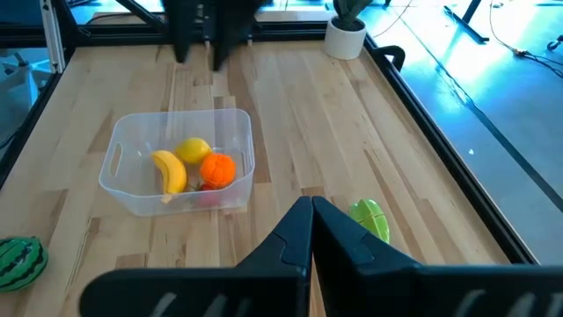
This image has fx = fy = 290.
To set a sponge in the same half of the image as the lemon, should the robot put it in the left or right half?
Left
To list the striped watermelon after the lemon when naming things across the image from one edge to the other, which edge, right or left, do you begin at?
Right
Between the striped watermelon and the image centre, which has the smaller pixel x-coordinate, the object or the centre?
The object
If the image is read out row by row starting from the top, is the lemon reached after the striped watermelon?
No
